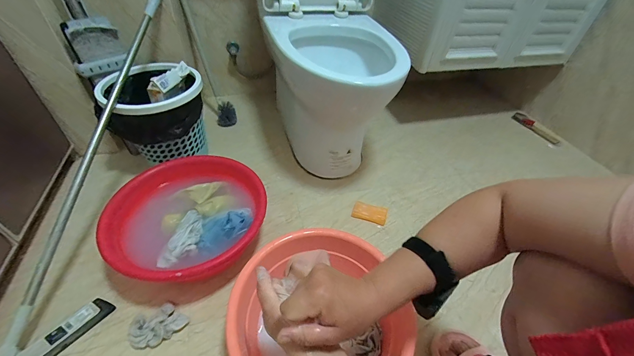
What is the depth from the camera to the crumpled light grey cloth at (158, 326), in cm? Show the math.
Opposite edges: (131, 347), (185, 315)
Real size across the line of sight ≈ 13.2 cm
Size in pixels = √((185 - 131)² + (347 - 315)²) = 63 px
Focal length ≈ 280 px
Distance from the camera = focal length · real size / size in pixels = 280 · 13.2 / 63 = 58.7 cm
